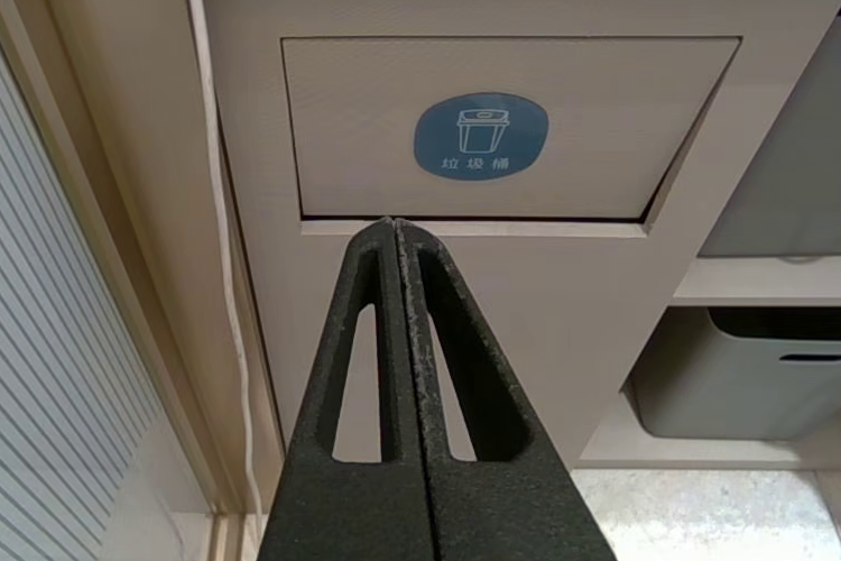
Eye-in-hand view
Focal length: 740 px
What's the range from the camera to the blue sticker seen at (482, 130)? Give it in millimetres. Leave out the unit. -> 559
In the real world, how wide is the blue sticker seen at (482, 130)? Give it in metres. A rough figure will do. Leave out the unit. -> 0.10
